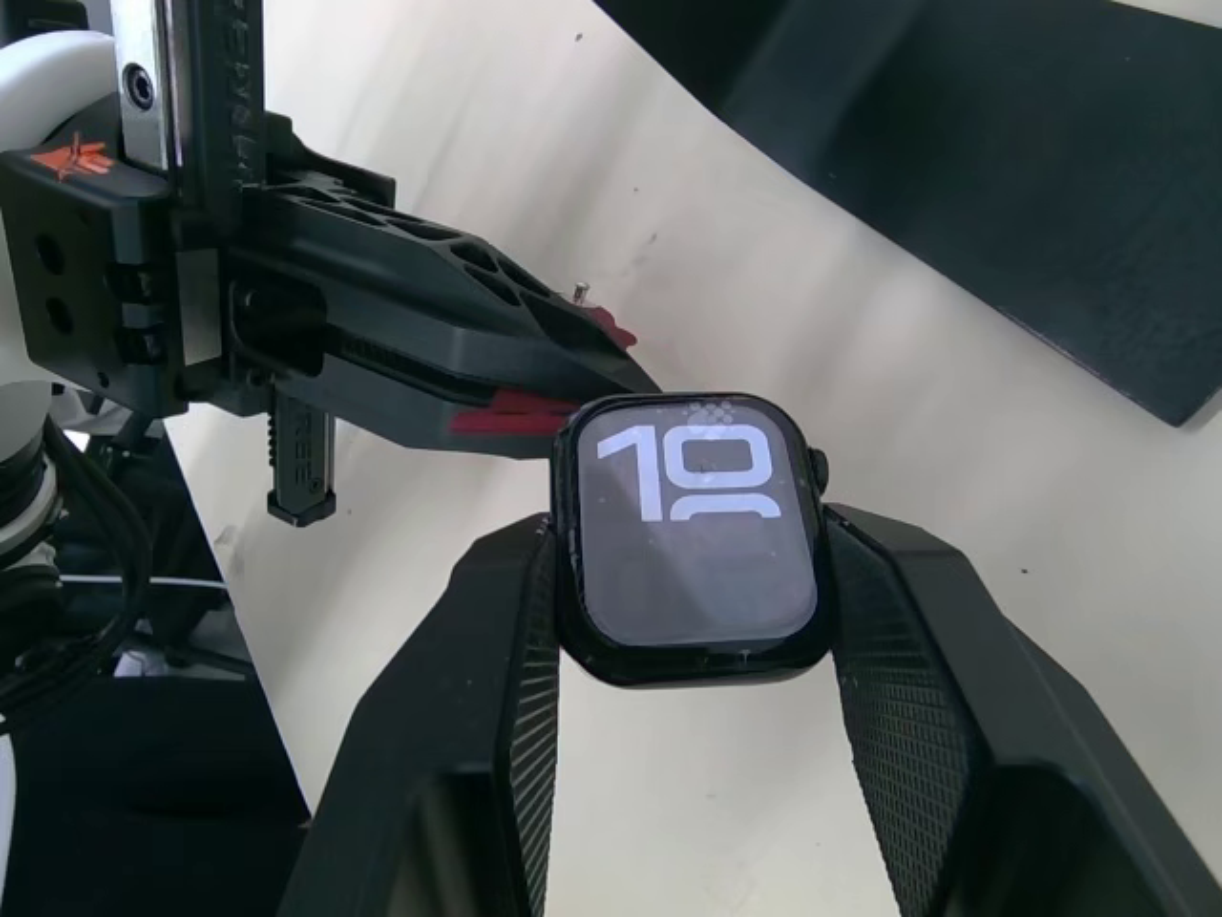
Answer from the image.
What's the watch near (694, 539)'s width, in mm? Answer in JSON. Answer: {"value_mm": 33}
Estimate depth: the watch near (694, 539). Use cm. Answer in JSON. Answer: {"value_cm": 9.1}
